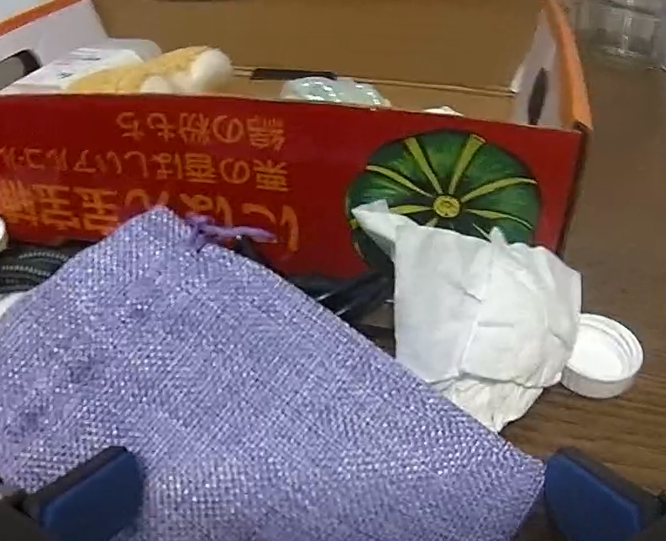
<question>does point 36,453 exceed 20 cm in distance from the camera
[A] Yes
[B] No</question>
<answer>B</answer>
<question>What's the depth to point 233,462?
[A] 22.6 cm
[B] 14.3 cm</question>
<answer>B</answer>
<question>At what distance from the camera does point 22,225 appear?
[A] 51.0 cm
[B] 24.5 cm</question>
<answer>B</answer>
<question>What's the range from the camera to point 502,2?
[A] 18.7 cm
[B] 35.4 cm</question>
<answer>B</answer>
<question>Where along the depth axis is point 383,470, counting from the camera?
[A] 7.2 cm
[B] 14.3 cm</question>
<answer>B</answer>
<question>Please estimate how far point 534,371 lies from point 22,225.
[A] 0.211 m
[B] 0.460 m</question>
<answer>A</answer>
